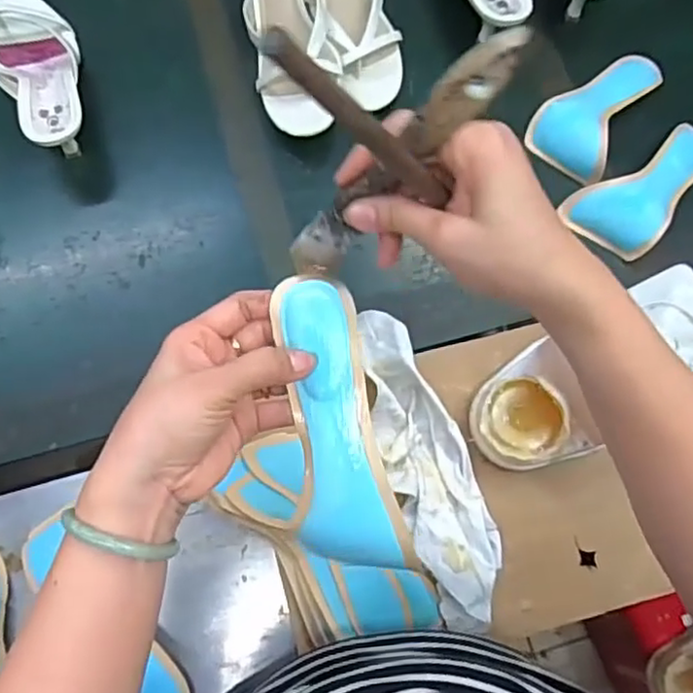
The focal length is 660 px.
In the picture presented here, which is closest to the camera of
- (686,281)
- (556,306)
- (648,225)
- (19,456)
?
(556,306)

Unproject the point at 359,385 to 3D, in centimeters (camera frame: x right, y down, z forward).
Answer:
(0.7, 2.1, 35.7)

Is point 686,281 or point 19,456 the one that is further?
point 19,456

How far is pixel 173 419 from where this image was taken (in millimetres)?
318

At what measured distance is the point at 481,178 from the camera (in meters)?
0.303

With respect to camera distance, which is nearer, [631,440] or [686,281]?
[631,440]

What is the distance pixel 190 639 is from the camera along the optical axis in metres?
0.668

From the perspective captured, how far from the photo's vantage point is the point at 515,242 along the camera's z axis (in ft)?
1.008

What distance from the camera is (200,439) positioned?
12.89 inches

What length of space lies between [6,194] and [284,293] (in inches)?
17.56

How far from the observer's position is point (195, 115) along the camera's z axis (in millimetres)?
688

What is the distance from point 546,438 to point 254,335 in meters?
0.295

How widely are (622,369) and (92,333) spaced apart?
0.477m

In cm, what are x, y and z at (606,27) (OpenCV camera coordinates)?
(31.4, -38.4, 80.4)

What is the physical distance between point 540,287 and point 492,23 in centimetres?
49.8

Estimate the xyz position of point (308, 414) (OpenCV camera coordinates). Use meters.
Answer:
(-0.021, 0.037, 0.362)

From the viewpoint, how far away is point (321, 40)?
64.6 centimetres

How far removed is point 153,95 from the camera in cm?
69.8

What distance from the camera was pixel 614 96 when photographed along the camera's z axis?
67.8 centimetres

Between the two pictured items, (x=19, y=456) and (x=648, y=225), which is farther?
(x=648, y=225)

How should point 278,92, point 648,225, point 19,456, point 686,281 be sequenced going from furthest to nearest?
point 278,92 > point 648,225 > point 19,456 > point 686,281

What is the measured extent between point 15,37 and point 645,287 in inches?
26.64

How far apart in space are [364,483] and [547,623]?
280 millimetres
